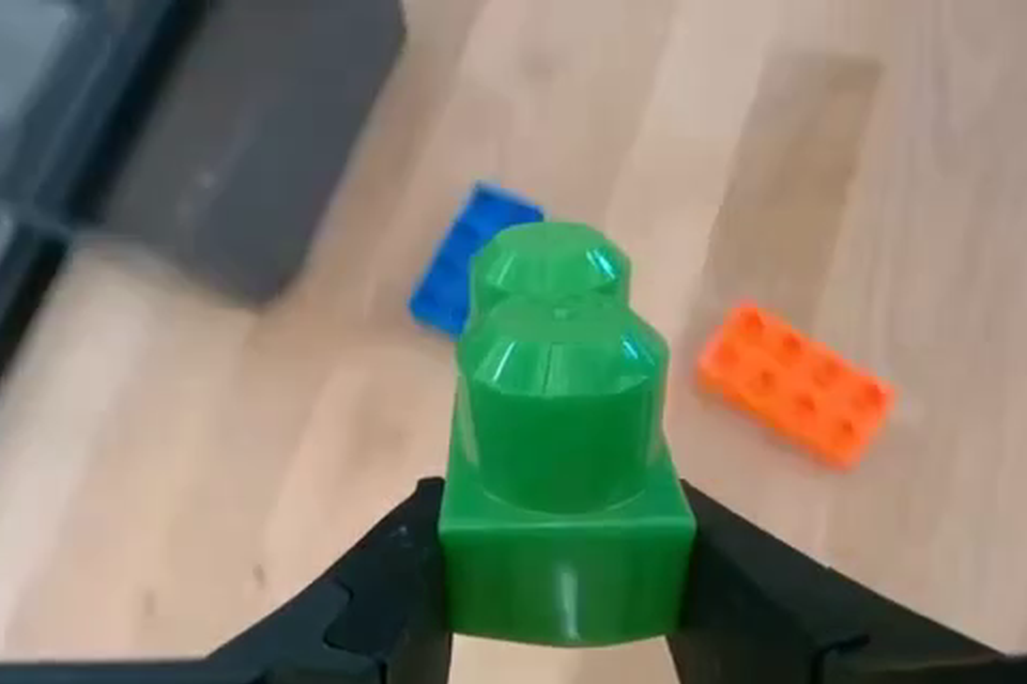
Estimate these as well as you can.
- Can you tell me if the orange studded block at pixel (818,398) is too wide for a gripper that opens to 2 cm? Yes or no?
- yes
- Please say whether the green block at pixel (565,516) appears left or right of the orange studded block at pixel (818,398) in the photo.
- left
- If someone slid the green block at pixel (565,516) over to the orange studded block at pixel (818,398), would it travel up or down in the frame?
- up
